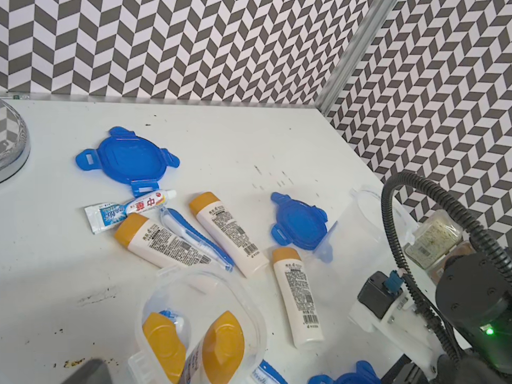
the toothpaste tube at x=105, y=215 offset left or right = 18 centimeters to the left
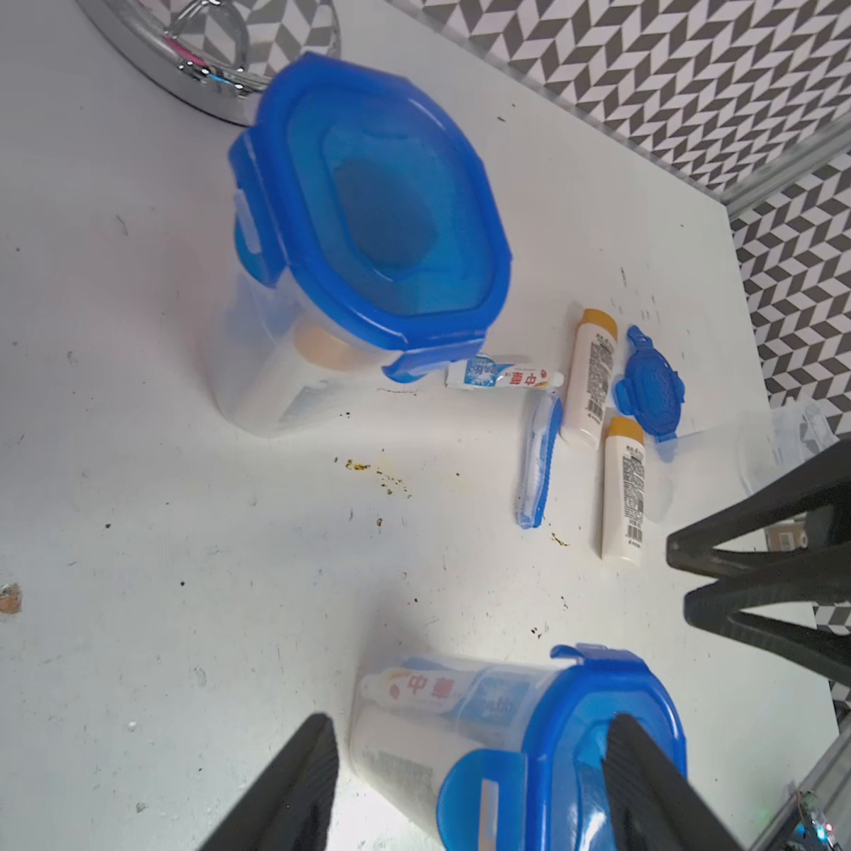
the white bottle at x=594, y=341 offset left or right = 12 centimeters to the right
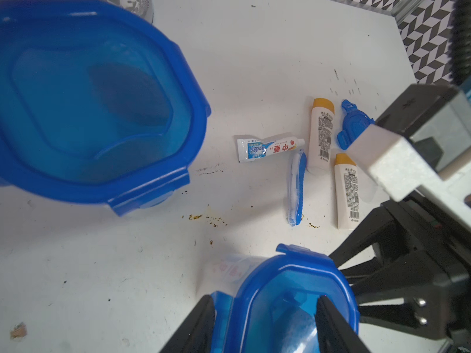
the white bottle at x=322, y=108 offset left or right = 11 centimeters to the right
